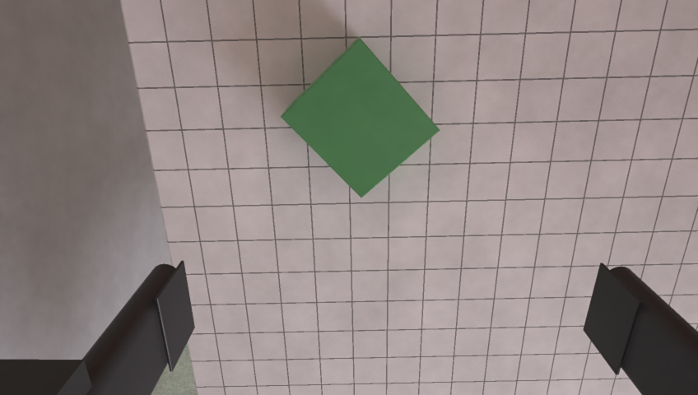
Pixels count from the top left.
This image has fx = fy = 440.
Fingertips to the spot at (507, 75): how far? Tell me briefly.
Distance from the fingertips to the spot at (507, 75): 27.4 cm.
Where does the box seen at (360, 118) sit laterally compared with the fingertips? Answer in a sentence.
To line the gripper up with the box seen at (360, 118), it needs to move 0.5 cm to the left.
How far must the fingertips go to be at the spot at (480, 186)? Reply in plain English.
Straight-line range from the fingertips to the spot at (480, 186): 27.4 cm.
